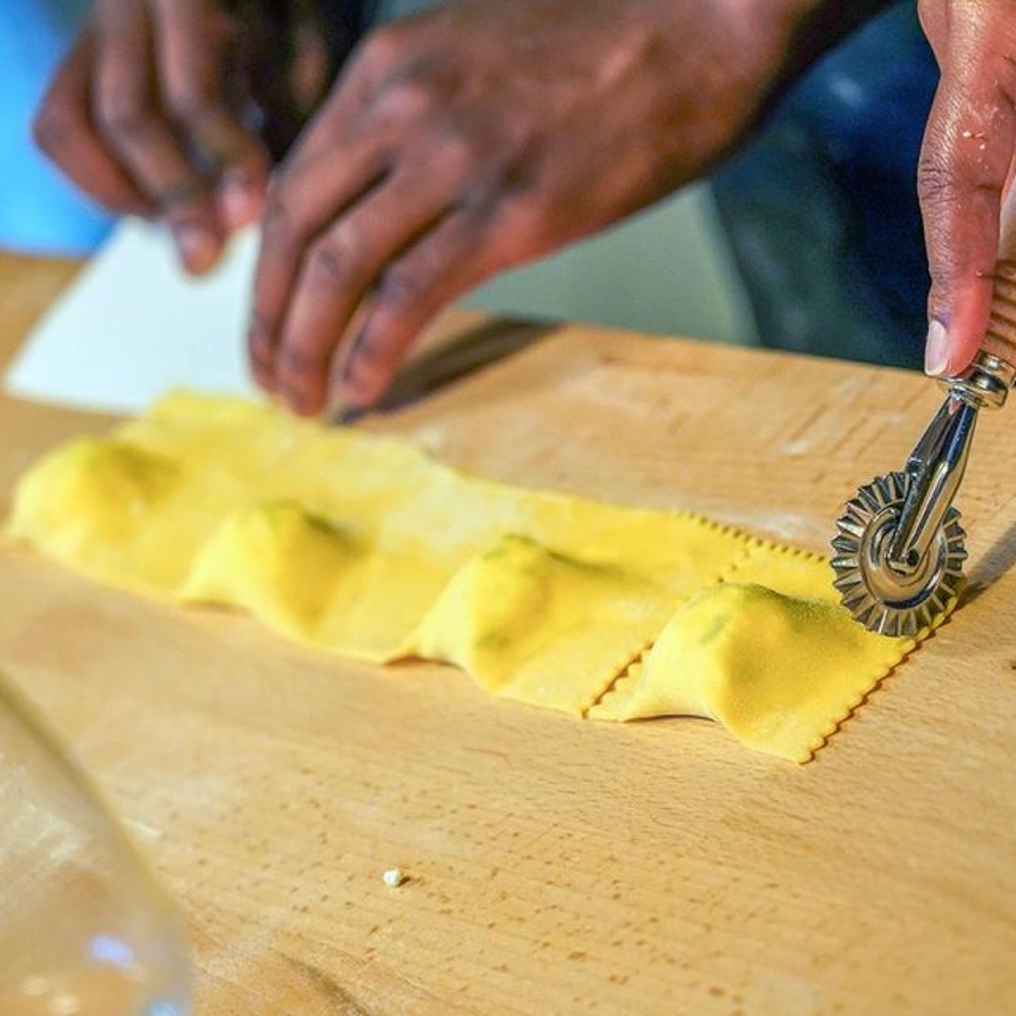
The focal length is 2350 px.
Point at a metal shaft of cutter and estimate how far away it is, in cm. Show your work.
Pixel: (945, 457)
Opposite edges: (894, 569), (991, 354)
Size in pixels = sqrt((991 - 894)^2 + (569 - 354)^2) = 236 px
True size ≈ 5.1 cm
Distance = focal length * true size / size in pixels = 2350 * 5.1 / 236 = 50.8 cm
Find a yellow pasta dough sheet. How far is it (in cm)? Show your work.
Pixel: (456, 570)
Opposite edges: (30, 469), (881, 672)
Size in pixels = sqrt((881 - 30)^2 + (672 - 469)^2) = 875 px
True size ≈ 22.7 cm
Distance = focal length * true size / size in pixels = 2350 * 22.7 / 875 = 61.0 cm
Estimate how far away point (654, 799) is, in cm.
52.1
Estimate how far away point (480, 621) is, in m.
0.570
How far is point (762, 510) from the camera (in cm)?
58.3
